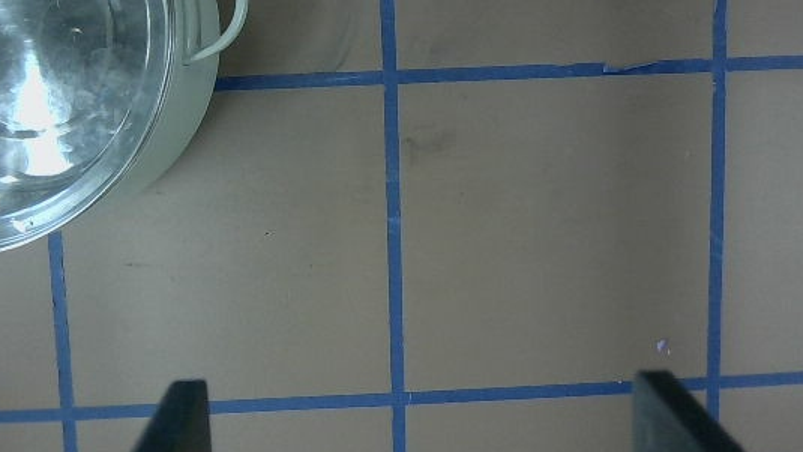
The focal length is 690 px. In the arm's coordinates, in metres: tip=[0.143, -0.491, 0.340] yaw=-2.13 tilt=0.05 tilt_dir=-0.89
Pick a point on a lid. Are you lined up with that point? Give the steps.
Lid: pixel (24, 26)
Going straight down, the gripper lands at: (374, 193)
Offset right in the picture ≈ -0.190 m
Offset up in the picture ≈ 0.110 m
Picture right, in the arm's axes = (cos(yaw), sin(yaw)) = (cos(-2.13), sin(-2.13)) = (-0.531, -0.848)
Picture up, in the arm's axes = (-sin(yaw), cos(yaw)) = (0.848, -0.531)
Move = offset right * picture right + offset up * picture up = -0.190 * (-0.531, -0.848) + 0.110 * (0.848, -0.531) = (0.194, 0.103) m
Target = tip + move = (0.143, -0.491) + (0.194, 0.103) = (0.337, -0.388) m
Length of the move = sqrt(0.194^2 + 0.103^2) = 0.220 m
Lined up (within 0.02 m)? 0.220 >= 0.02, so no
